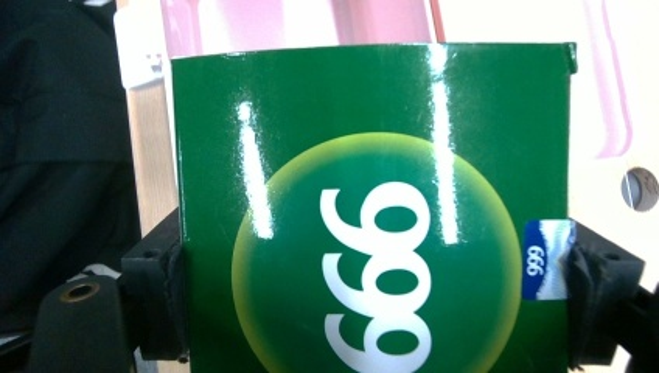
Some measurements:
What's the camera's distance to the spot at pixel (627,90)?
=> 38.3 centimetres
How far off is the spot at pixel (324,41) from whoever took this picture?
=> 32.6 centimetres
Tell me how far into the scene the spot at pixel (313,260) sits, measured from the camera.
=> 6.7 centimetres
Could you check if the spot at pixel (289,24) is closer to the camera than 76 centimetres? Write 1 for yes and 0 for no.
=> 1
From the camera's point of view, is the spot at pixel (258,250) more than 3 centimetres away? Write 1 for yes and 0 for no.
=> 1
